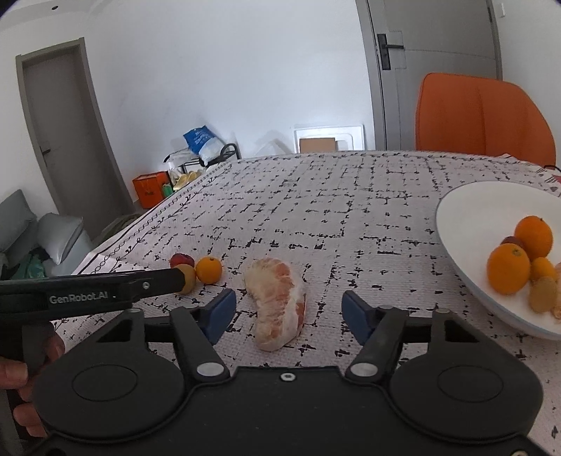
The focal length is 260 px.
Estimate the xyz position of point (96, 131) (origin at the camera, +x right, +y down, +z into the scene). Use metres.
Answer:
(-1.898, -0.999, 1.947)

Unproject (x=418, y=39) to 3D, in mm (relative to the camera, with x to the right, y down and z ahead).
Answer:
(759, -1117, 1072)

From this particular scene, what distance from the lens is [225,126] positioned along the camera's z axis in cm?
184.7

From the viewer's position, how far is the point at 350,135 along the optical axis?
5.133 ft

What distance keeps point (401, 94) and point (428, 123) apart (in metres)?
1.017

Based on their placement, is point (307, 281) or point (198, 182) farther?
point (198, 182)

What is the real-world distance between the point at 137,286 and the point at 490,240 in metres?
0.285

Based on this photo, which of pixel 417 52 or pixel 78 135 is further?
pixel 78 135

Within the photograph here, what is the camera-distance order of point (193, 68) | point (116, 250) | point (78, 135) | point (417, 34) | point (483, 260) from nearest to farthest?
point (483, 260) → point (116, 250) → point (417, 34) → point (193, 68) → point (78, 135)

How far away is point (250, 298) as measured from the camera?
208 millimetres

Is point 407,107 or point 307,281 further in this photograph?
point 407,107

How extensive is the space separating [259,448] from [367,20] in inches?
68.13

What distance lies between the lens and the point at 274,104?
163.1 cm

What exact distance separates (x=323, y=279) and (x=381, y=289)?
48mm

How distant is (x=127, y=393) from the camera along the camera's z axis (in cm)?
4.1

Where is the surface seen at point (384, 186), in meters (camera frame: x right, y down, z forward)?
(0.125, -0.059, 0.321)

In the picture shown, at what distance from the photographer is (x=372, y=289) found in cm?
19.0

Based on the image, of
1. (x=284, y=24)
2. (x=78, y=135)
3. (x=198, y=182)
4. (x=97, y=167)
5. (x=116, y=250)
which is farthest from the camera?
(x=97, y=167)

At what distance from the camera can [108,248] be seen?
1.064 ft

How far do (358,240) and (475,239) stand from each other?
0.114 meters

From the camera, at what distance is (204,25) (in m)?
1.391

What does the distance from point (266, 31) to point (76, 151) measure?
1.987 meters

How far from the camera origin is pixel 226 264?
25.2 cm
